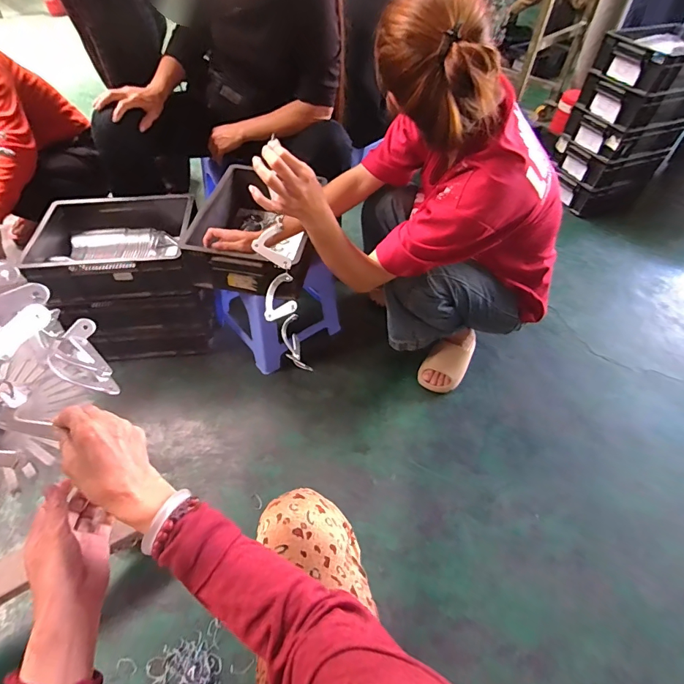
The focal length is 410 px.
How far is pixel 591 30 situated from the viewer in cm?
177.0

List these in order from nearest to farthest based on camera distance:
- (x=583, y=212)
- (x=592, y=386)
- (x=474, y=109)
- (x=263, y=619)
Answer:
(x=263, y=619), (x=474, y=109), (x=592, y=386), (x=583, y=212)

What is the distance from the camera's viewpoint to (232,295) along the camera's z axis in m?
1.151

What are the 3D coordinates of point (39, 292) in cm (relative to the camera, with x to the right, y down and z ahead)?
(-29.9, -4.8, 40.0)

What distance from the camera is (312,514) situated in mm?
494

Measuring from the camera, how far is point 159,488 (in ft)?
1.319

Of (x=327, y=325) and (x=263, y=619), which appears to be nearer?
(x=263, y=619)

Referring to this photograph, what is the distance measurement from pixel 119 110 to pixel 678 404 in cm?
152.0

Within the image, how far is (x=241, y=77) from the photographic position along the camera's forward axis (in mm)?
1012

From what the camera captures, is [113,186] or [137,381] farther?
[113,186]

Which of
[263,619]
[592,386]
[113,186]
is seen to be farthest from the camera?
[113,186]

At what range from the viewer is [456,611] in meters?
0.767

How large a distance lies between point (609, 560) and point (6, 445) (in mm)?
1056

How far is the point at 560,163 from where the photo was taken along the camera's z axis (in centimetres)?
158.0

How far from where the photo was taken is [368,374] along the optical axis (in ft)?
3.605

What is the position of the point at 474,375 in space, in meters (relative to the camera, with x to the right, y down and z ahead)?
(0.360, 0.092, 1.111)

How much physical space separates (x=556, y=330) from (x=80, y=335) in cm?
117.3

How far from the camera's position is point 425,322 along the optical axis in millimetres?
933

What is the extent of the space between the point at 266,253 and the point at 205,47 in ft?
2.568

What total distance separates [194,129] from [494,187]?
101.0 centimetres

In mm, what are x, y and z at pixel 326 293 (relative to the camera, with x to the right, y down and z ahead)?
(-41, -129, 1094)

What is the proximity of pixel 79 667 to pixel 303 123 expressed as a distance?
1.067 m

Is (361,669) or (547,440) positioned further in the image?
(547,440)
